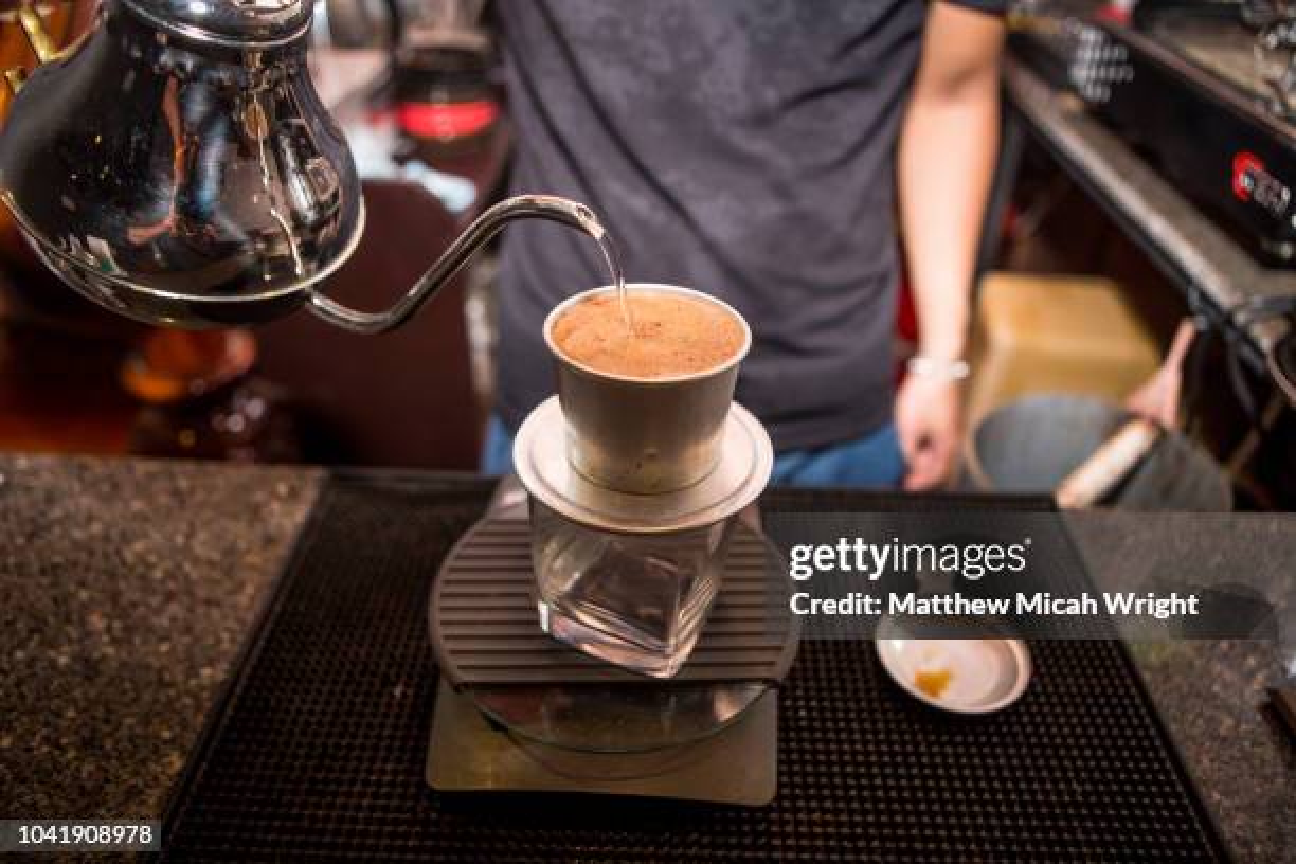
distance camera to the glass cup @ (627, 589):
51.6 cm
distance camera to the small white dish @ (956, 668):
58.8 cm
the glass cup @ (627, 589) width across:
6.9 cm
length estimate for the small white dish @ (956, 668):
6.9 cm
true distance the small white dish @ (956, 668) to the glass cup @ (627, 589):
16.8 cm
